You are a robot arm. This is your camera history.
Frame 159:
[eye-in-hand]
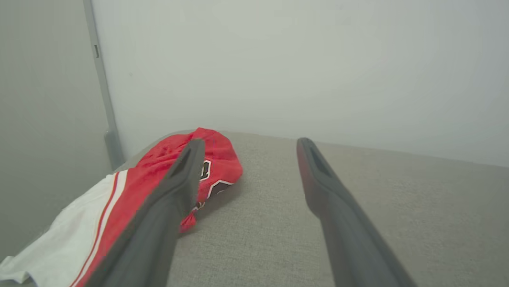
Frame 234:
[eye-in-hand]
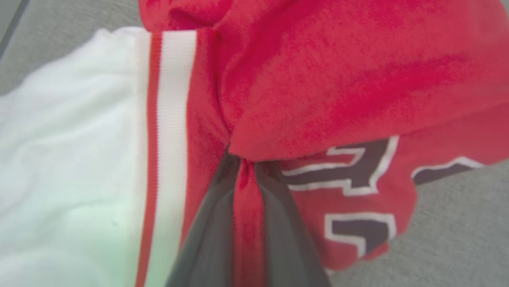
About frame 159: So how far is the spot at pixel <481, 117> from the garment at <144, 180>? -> 778 mm
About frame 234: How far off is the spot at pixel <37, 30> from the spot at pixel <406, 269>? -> 242 mm
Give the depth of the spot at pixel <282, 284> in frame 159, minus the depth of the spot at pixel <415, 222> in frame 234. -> 117 mm
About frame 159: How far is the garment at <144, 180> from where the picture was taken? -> 285 mm
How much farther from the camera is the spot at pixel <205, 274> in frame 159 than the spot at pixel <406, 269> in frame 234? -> 126 mm
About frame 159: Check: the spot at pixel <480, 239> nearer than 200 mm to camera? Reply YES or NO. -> NO
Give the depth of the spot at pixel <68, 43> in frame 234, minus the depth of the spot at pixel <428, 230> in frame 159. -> -160 mm
